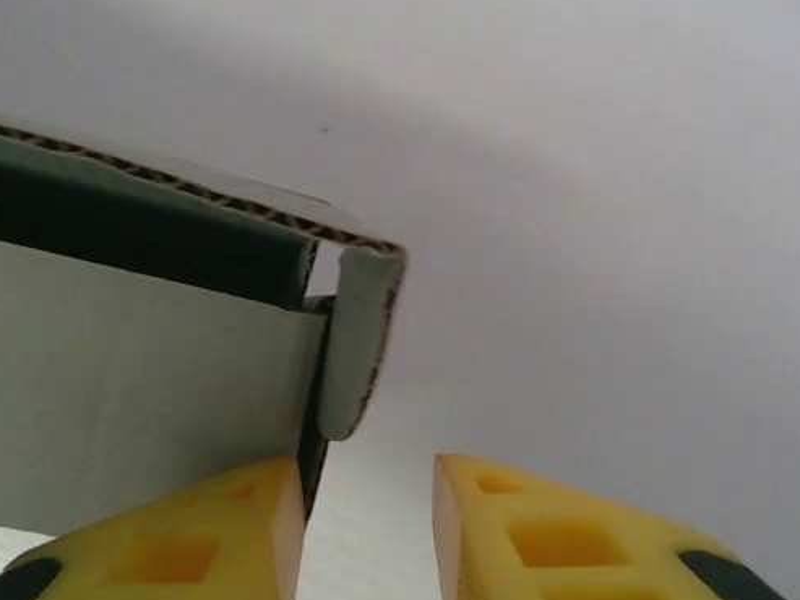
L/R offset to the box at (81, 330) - Left by 0.037 m
